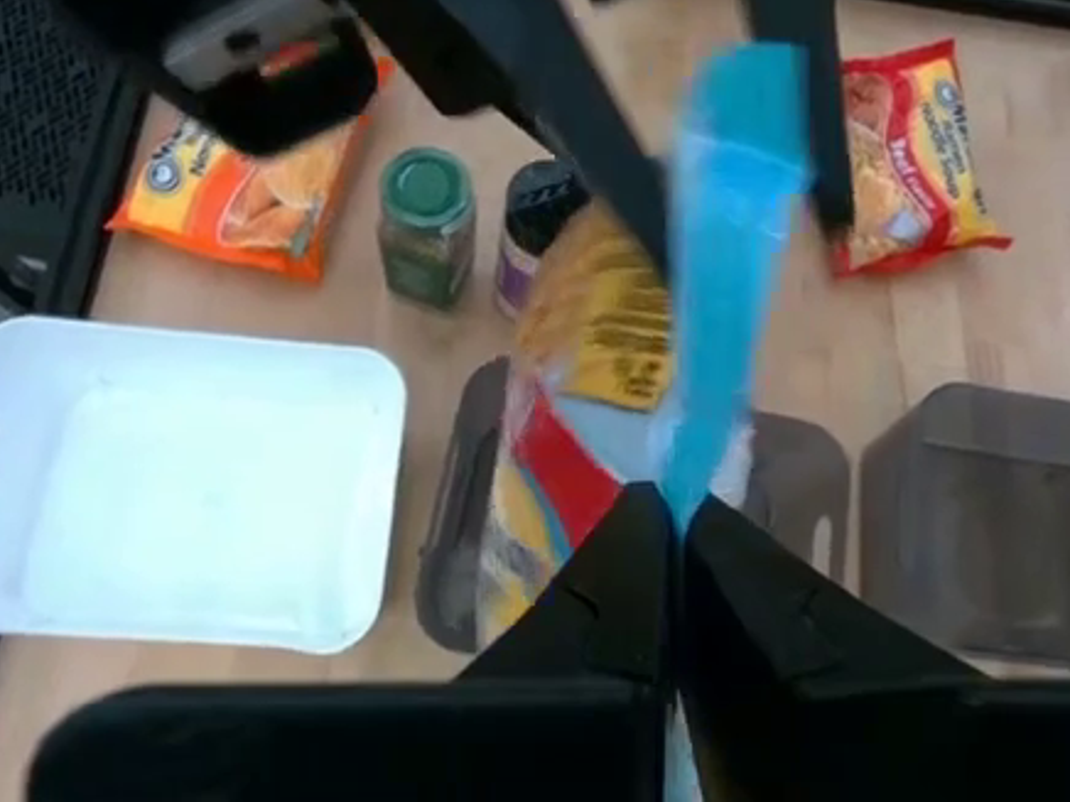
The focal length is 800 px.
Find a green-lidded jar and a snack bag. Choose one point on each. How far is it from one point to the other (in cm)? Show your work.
Green-lidded jar: pixel (430, 202), depth ≈ 37.6 cm
Snack bag: pixel (921, 217), depth ≈ 49.7 cm
Offset in the image plane ≈ 28.5 cm
Depth offset = 49.7 - 37.6 = 12.1 cm
Straight-line distance = √(offset in the image plane² + depth offset²) = √(28.5² + 12.1²) = 31.0 cm
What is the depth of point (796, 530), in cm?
44.7
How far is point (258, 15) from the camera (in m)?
0.15
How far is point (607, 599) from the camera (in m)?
0.07
